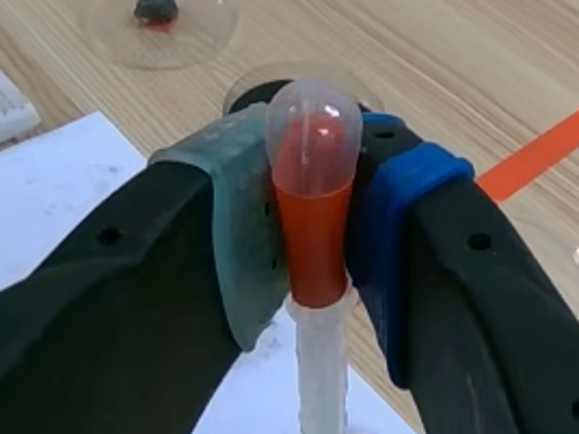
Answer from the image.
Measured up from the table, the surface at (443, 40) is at 0.0 cm.
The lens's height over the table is 32.7 cm.
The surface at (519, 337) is 26.5 cm above the table.
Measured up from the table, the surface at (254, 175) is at 24.5 cm.
